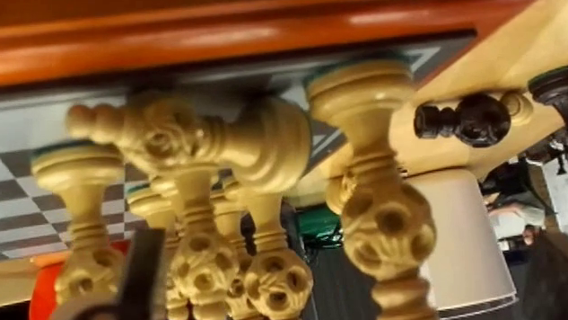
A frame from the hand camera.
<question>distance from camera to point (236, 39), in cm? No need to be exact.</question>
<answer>Approximately 15 centimetres.</answer>
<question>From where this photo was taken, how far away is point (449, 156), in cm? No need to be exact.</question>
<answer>54 centimetres or so.</answer>
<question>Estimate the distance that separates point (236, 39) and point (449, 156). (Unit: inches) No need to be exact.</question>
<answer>roughly 16 inches</answer>
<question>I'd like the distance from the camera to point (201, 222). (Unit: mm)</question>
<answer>It's roughly 212 millimetres from the lens.</answer>
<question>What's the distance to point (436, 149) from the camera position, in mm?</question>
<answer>About 486 millimetres from the camera.</answer>
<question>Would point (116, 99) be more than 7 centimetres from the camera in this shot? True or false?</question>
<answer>true</answer>
